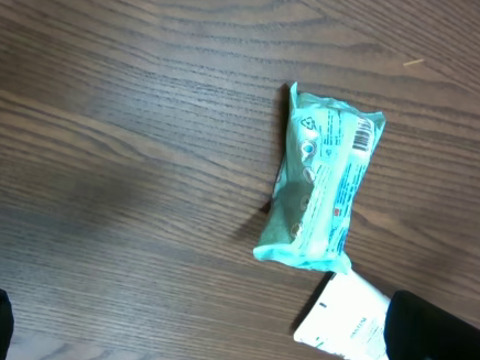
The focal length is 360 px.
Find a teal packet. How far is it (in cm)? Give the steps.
Pixel: (335, 132)
Edges: (278, 171), (356, 189)
Size in the image = sqrt((356 - 278)**2 + (189 - 171)**2) = 80 px
Actual size ~ 5.5 cm
Distance = focal length * actual size / size in the image = 360 * 5.5 / 80 = 24.8 cm
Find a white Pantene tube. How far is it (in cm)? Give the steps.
Pixel: (341, 327)
Edges: (343, 357), (373, 287)
Size in the image = sqrt((373 - 343)**2 + (357 - 287)**2) = 76 px
Actual size ~ 7.0 cm
Distance = focal length * actual size / size in the image = 360 * 7.0 / 76 = 33.2 cm
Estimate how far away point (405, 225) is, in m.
0.309
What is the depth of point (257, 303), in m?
0.291
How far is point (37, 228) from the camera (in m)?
0.237
